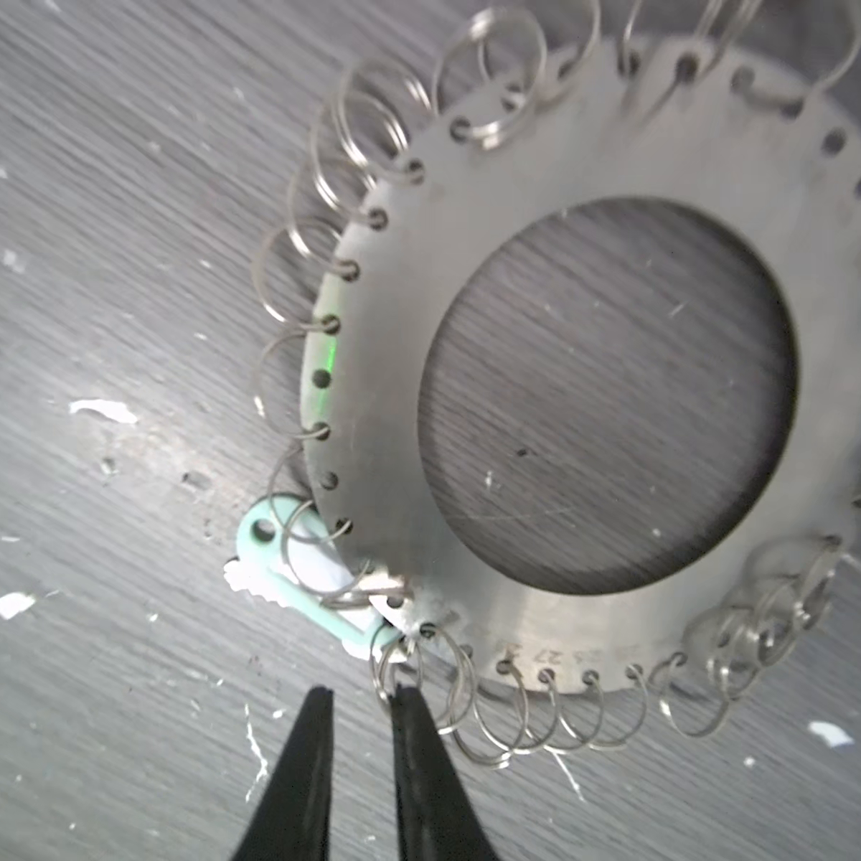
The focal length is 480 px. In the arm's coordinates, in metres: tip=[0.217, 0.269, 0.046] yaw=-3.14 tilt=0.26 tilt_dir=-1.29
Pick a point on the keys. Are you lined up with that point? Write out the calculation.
Keys: pixel (303, 554)
Spot straight below the gripper: (372, 613)
Gap right in the image ≈ -0.018 m
Gap up in the image ≈ 0.015 m
Image right, in the arm's axes = (cos(yaw), sin(yaw)) = (cos(-3.14), sin(-3.14)) = (-1.000, -0.002)
Image up, in the arm's axes = (-sin(yaw), cos(yaw)) = (0.002, -1.000)
Move = gap right × image right + gap up × image up = -0.018 × (-1.000, -0.002) + 0.015 × (0.002, -1.000) = (0.018, -0.015) m
New position = tip + move = (0.217, 0.269) + (0.018, -0.015) = (0.235, 0.254) m
Length of the move = √(0.018² + (-0.015)²) = 0.023 m
Lined up (within 0.02 m)? 0.023 ≥ 0.02, so no
